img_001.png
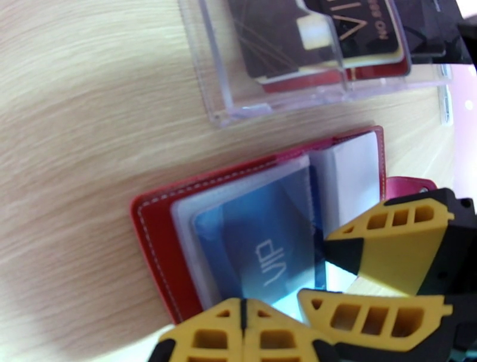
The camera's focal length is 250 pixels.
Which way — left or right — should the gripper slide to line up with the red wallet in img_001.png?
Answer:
left
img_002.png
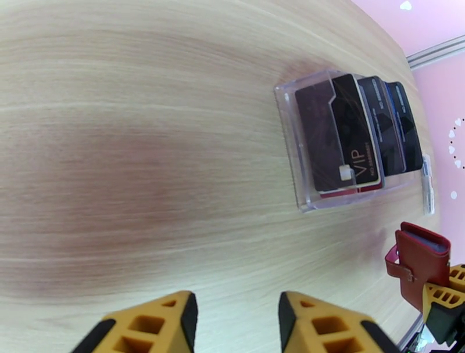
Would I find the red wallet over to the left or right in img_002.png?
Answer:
right
